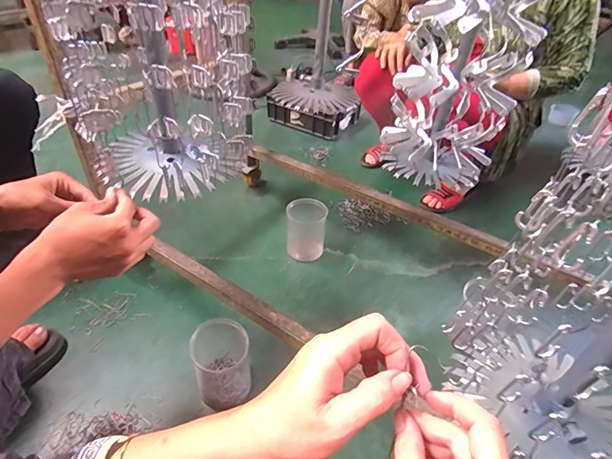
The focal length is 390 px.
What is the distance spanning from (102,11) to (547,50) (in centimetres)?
115.9

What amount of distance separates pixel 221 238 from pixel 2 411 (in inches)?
25.53

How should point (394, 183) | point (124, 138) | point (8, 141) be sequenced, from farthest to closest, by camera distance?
point (394, 183) > point (8, 141) > point (124, 138)

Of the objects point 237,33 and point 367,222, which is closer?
point 237,33

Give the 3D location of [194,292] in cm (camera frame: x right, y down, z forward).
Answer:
(-26.3, 14.8, 92.3)

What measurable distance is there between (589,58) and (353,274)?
35.30 inches

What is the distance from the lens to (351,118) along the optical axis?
179.3cm

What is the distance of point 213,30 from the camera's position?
0.452 metres

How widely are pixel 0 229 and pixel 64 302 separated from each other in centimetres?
47.4

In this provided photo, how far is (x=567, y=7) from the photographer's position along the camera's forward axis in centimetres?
105.9

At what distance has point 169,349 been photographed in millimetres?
820

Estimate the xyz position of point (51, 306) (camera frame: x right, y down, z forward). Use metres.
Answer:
(-0.594, 0.179, 0.917)

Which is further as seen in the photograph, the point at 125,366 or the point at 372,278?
the point at 372,278

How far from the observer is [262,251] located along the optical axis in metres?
1.063

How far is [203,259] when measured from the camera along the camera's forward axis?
1042 millimetres

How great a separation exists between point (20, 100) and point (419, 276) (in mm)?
1069

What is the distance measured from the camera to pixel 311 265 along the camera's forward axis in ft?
3.446

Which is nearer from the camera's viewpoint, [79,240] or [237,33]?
[79,240]

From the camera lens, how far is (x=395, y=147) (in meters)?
0.810

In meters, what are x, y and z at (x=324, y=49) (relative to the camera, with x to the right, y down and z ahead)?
(0.042, -0.410, 0.894)

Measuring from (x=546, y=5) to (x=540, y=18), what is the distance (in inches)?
1.28

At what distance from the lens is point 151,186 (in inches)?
20.99

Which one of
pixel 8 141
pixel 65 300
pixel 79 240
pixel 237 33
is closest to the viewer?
pixel 79 240
